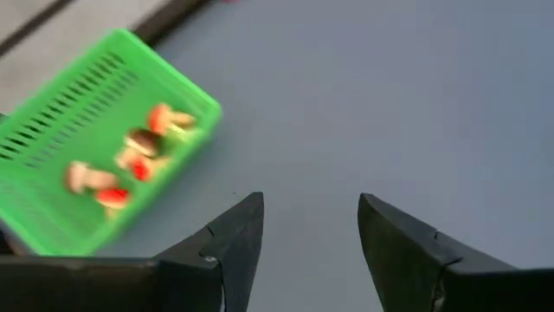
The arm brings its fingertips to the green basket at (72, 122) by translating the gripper 187 millimetres left, 4 millimetres up and 135 millimetres forward.
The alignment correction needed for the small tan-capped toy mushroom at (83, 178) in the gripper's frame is 168 millimetres left and 35 millimetres down.
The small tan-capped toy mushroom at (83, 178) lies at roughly 223 millimetres from the camera.
